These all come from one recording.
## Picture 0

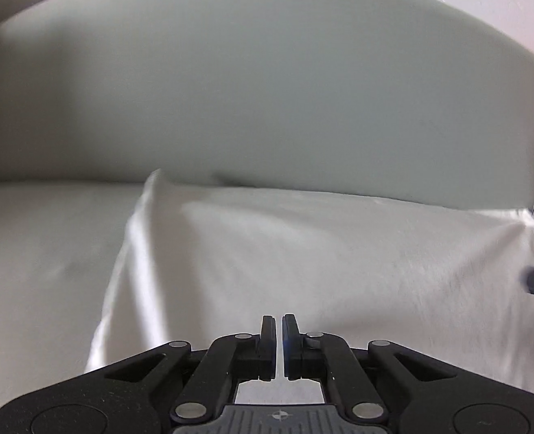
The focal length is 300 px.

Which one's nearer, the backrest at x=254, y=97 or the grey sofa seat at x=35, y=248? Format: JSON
{"answer": "grey sofa seat"}
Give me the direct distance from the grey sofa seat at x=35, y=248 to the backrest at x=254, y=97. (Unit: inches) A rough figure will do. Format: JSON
{"answer_in": 9}
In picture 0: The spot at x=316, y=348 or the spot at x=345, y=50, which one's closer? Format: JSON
{"answer": "spot at x=316, y=348"}
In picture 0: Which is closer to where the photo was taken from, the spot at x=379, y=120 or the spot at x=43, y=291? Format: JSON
{"answer": "spot at x=43, y=291"}
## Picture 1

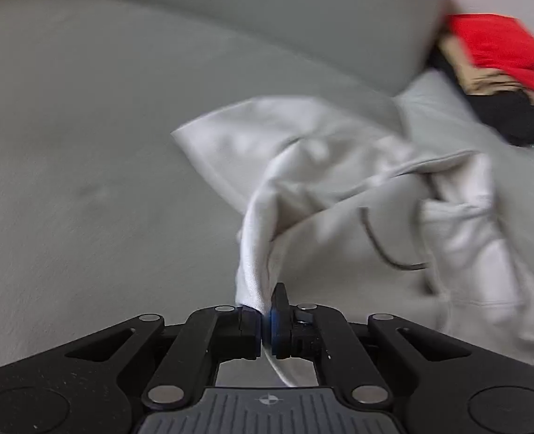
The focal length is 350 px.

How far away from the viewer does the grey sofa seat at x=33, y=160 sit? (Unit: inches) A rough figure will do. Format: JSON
{"answer_in": 7}
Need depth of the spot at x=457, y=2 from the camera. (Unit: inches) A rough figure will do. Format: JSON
{"answer_in": 21}
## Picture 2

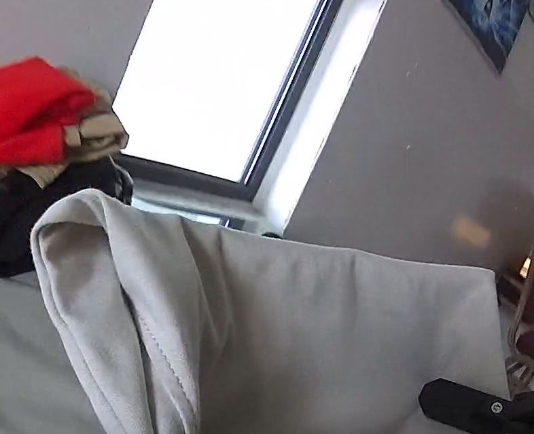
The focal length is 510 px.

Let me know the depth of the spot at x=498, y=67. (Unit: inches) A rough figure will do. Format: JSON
{"answer_in": 56}
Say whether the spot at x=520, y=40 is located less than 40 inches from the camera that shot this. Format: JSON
{"answer": false}
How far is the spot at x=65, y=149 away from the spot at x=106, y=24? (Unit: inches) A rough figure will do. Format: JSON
{"answer_in": 12}
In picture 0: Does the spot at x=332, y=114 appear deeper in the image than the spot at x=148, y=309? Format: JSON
{"answer": true}
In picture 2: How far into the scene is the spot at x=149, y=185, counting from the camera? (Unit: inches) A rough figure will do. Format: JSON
{"answer_in": 38}
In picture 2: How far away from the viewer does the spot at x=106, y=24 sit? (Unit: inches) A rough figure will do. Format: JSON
{"answer_in": 27}
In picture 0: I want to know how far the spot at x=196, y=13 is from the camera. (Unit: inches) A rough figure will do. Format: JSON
{"answer_in": 10}
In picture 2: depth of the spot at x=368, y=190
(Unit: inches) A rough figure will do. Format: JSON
{"answer_in": 48}
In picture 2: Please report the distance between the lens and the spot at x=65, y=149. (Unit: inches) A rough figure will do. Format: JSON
{"answer_in": 19}
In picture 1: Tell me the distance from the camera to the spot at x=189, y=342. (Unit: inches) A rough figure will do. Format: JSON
{"answer_in": 3}
